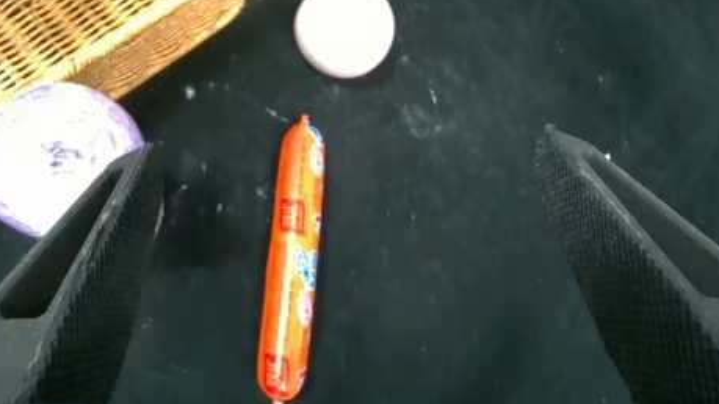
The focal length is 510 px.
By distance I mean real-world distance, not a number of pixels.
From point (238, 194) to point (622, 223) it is 25.5 centimetres.
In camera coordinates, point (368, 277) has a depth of 33.7 centimetres.
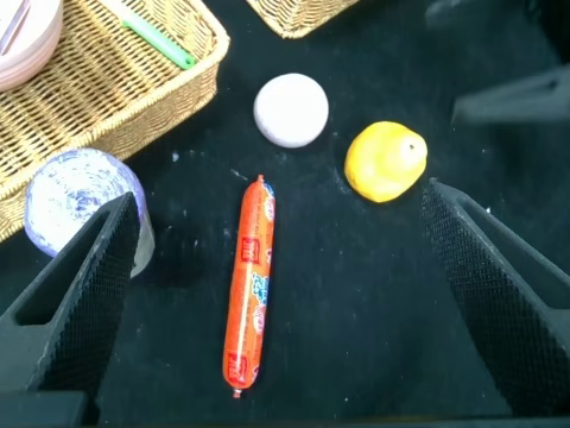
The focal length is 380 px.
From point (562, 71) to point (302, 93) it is 17.9 centimetres.
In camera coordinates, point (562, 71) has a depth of 24.7 centimetres.
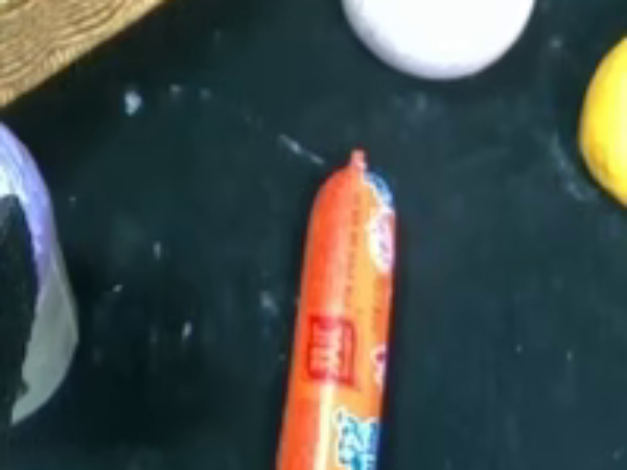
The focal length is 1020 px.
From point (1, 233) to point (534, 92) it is 29.3 centimetres.
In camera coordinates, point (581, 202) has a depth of 36.9 centimetres.
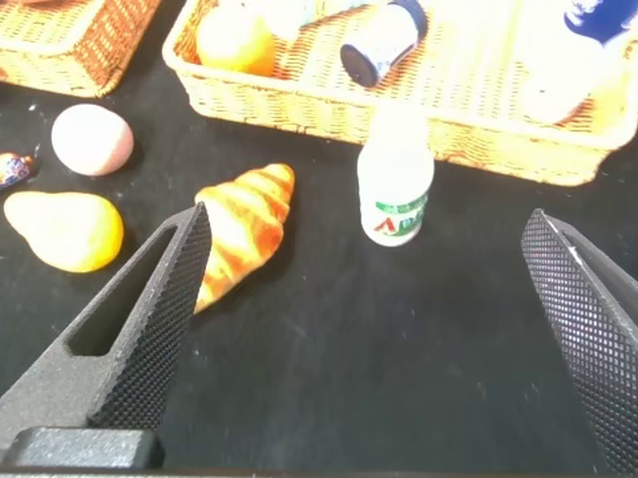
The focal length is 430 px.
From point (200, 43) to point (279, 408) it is 32.3 centimetres.
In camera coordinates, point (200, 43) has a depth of 39.4 centimetres.
